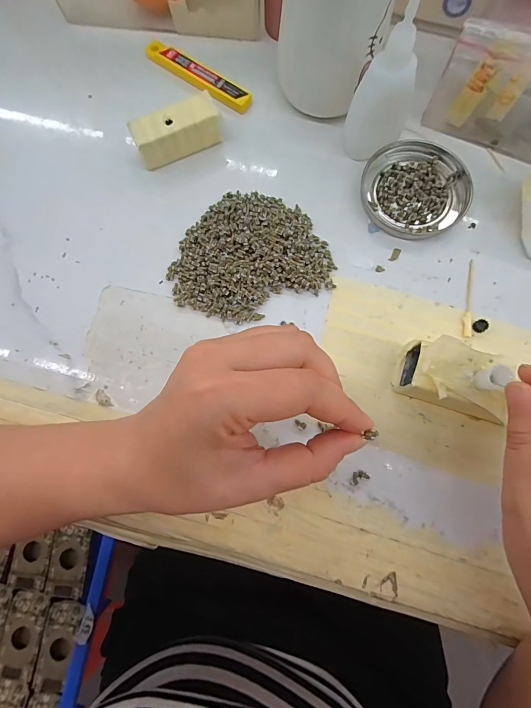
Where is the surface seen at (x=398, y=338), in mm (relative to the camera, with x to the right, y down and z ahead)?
(93, -11, 246)

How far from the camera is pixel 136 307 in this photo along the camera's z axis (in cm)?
25.6

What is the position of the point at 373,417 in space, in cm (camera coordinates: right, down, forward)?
(7.2, 4.3, 23.6)

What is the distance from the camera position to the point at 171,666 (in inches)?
10.90

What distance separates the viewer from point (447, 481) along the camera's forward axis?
22.6cm

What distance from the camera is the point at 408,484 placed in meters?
0.227

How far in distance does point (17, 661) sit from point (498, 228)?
2.318 feet

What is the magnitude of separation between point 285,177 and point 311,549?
0.879 feet

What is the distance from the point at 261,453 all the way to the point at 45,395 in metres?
0.173

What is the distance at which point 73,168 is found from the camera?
0.921 feet

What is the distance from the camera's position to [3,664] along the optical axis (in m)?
0.443

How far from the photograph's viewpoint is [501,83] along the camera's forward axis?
0.775 ft

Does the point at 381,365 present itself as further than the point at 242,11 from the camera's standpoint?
No

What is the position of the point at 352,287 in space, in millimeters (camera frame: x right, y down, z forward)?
(63, -49, 256)

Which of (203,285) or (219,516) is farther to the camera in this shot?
(203,285)

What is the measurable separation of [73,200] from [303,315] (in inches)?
7.82

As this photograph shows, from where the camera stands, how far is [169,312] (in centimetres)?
25.4

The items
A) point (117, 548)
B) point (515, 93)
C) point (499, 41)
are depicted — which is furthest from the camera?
point (117, 548)

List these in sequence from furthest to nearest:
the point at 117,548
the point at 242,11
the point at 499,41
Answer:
the point at 117,548
the point at 242,11
the point at 499,41

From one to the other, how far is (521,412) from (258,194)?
0.223 meters

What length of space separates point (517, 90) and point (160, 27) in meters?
0.292

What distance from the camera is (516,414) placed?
0.560 ft

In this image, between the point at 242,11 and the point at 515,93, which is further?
the point at 242,11
